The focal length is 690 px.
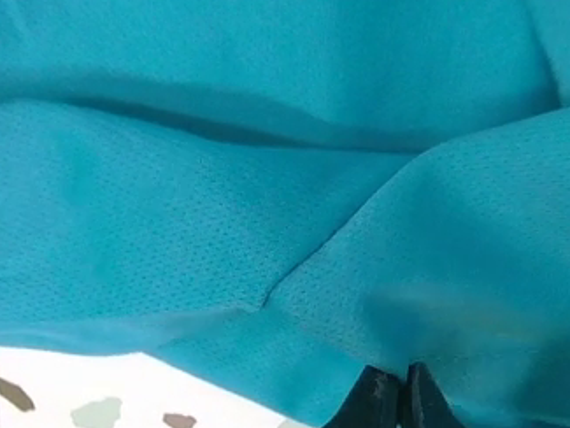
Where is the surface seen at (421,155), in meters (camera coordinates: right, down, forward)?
(0.027, -0.012, 0.137)

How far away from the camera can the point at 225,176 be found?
148mm

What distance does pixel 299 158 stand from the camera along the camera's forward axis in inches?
5.91

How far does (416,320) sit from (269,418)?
8.1 centimetres

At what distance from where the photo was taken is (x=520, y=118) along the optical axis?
140 millimetres

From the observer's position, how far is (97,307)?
159mm

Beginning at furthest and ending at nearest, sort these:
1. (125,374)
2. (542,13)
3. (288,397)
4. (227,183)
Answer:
(125,374)
(288,397)
(227,183)
(542,13)

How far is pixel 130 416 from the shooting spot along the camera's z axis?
0.703ft

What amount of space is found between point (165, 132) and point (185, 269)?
29 millimetres

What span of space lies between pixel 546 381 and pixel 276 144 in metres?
0.079

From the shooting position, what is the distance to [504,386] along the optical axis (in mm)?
142

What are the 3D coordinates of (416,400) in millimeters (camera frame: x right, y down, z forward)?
(22, 31, 111)

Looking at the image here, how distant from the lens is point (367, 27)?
0.143 metres

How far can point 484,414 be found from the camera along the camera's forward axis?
14.7cm

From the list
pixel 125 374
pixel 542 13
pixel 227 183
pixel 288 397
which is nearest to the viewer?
pixel 542 13

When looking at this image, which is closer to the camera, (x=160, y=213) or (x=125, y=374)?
(x=160, y=213)

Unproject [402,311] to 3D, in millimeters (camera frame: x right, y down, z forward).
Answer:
(24, 20, 137)

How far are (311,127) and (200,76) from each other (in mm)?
26

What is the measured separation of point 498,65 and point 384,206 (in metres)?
0.036

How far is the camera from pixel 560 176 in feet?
0.422

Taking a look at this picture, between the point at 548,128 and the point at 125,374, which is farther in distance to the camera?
the point at 125,374

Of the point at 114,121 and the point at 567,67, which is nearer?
the point at 567,67
